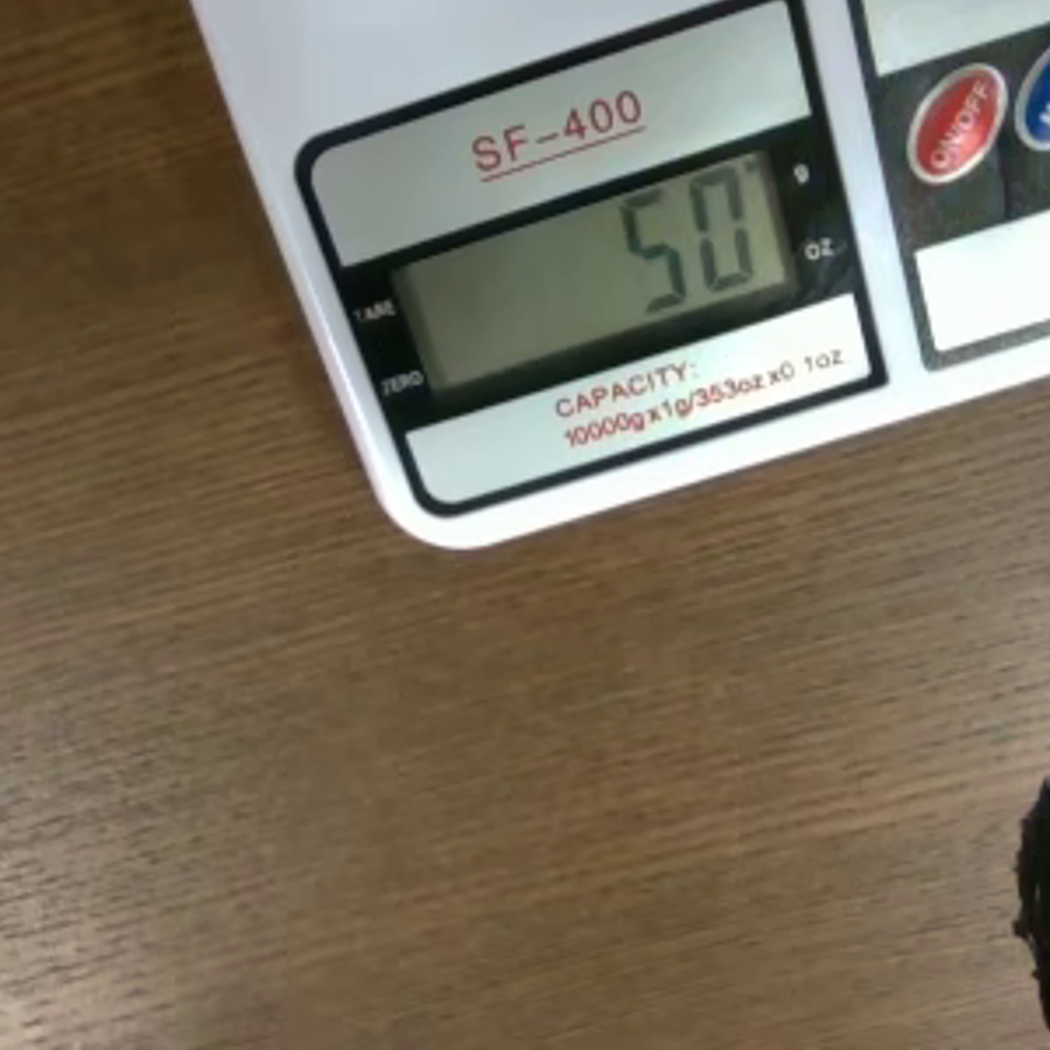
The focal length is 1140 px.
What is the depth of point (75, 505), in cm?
18.2
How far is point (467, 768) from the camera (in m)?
0.190
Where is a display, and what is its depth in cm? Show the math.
Position in the image: (663, 250)
Edges: (417, 332), (777, 217)
Size in the image = √((777 − 417)² + (332 − 217)²) = 378 px
Physical size ≈ 5.1 cm
Depth = focal length × physical size ÷ size in the image = 1140 × 5.1 ÷ 378 = 15.4 cm
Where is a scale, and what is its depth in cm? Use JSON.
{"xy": [803, 106], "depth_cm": 14.8}
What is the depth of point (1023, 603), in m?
0.182
